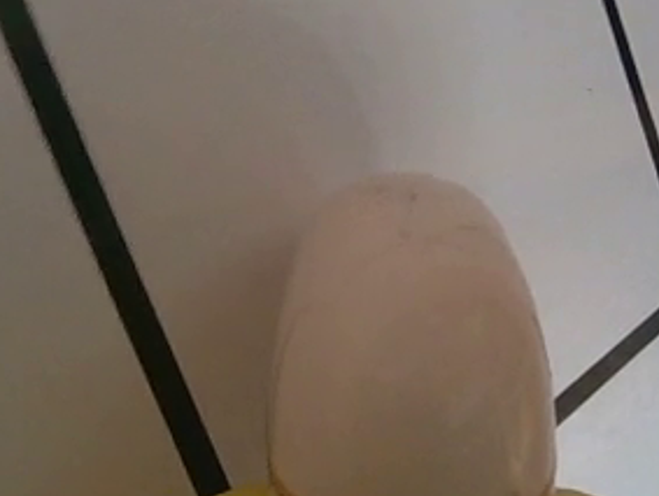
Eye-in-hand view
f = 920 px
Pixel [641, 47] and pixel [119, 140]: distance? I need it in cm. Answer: That's roughly 10.1 cm.
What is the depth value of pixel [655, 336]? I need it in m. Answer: It's 0.155 m away.
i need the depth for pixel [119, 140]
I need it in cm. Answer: I'd estimate 10.0 cm.
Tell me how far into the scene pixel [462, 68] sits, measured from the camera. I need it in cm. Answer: 13.2 cm, roughly.
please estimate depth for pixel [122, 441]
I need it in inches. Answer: The camera is 3.9 in from pixel [122, 441].
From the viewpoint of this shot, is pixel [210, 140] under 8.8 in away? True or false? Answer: True.
